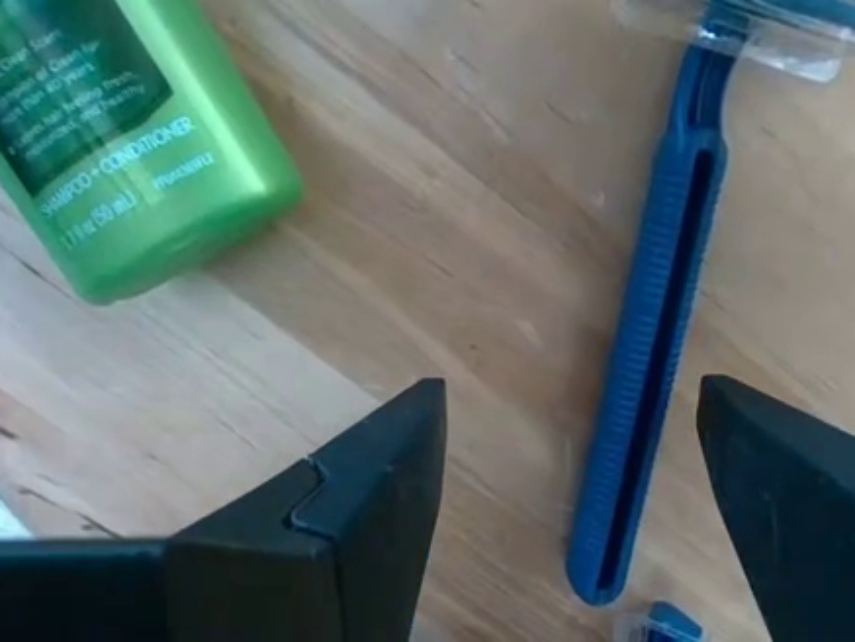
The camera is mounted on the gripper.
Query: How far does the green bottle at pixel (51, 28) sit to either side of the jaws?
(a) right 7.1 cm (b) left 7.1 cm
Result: b
